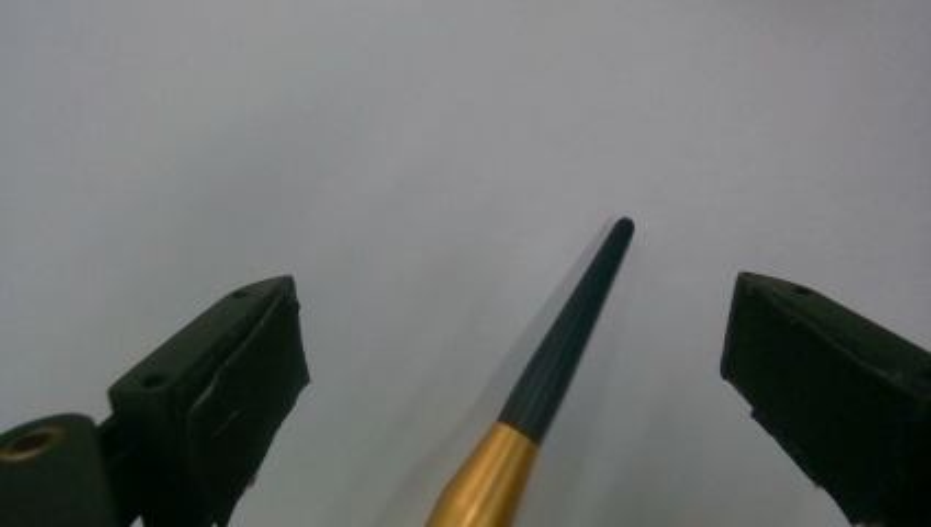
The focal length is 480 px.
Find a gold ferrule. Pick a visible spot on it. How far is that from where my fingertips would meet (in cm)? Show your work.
Where the fingertips would meet: at (506, 295), depth ≈ 11.4 cm
Gold ferrule: at (479, 499), depth ≈ 14.5 cm
Forward = object depth - fingertip depth = 14.5 - 11.4 = 3.1 cm
Right of the fingertips ≈ -0.5 cm
Down from the fingertips ≈ 6.4 cm
Straight-line distance = √(forward² + right² + down²) = √(3.1² + (-0.5)² + 6.4²) = 7.1 cm
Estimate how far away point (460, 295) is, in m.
0.194
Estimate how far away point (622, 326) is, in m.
0.192
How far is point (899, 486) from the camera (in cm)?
6.2
